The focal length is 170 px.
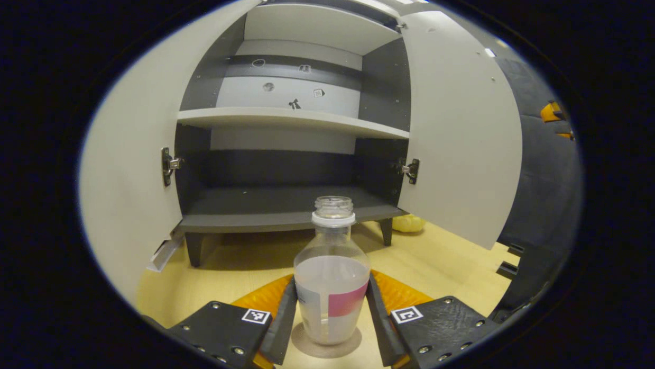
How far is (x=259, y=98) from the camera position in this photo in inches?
18.60

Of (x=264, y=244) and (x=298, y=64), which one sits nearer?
(x=264, y=244)

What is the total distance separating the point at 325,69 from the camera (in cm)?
51.7

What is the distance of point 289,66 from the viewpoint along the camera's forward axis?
46.5 centimetres

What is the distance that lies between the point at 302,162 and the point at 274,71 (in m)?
0.40

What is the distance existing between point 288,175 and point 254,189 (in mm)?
143

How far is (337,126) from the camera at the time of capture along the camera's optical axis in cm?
35.4

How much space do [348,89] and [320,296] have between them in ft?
2.35

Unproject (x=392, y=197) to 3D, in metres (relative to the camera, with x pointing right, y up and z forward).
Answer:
(0.177, -0.038, 0.436)

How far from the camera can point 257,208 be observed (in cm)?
33.0

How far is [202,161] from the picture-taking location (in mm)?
367

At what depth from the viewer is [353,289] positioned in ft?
0.31

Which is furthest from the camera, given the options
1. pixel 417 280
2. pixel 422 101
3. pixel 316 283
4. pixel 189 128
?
pixel 422 101

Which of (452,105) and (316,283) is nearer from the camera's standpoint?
(316,283)

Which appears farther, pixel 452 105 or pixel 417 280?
pixel 417 280

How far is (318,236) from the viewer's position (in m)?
0.12

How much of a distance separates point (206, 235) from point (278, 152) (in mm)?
371

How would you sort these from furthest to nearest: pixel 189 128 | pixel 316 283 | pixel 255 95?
1. pixel 255 95
2. pixel 189 128
3. pixel 316 283

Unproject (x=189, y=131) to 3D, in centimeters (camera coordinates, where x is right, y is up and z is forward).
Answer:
(-28.8, 13.0, 25.0)

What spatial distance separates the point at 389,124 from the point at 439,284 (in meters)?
0.52

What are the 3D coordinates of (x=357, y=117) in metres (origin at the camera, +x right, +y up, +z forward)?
(0.120, 0.309, 0.629)

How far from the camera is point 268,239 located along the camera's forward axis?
416 millimetres

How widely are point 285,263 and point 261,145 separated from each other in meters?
0.40
